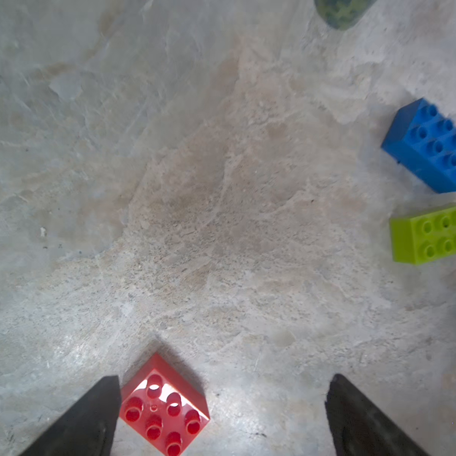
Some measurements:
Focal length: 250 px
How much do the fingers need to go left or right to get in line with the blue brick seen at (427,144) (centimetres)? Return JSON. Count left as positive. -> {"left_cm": -14.0}
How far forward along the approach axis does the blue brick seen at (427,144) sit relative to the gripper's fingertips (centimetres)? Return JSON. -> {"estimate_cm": 12.0}
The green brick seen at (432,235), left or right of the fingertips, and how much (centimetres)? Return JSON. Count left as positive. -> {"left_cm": -14.7}
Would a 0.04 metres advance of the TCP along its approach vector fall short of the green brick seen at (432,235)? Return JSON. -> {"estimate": true}
